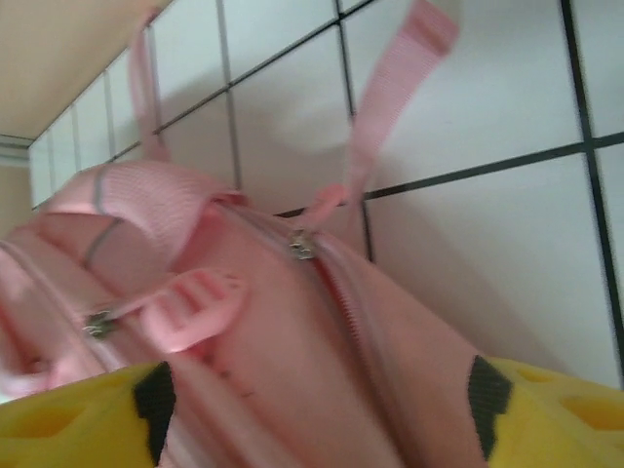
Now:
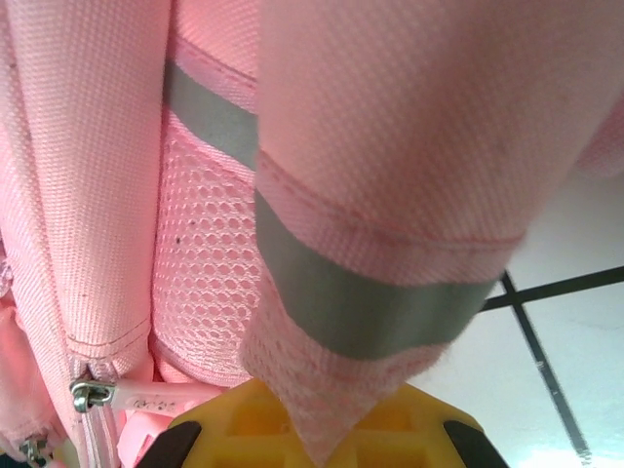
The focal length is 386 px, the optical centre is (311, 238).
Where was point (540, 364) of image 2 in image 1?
out of view
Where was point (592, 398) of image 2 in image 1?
out of view
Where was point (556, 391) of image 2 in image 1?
out of view
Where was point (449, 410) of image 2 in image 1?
on the gripper
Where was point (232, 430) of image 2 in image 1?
on the gripper
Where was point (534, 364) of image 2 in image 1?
out of view
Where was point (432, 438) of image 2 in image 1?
on the gripper
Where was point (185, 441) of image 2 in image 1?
on the gripper
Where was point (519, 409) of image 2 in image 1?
out of view
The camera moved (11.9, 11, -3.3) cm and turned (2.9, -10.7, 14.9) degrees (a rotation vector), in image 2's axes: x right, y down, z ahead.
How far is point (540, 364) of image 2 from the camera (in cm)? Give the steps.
In image 1: out of view, so can't triangulate
Estimated depth ≈ 12.2 cm
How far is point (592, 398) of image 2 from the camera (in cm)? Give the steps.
In image 1: out of view, so can't triangulate
Estimated depth ≈ 11.3 cm
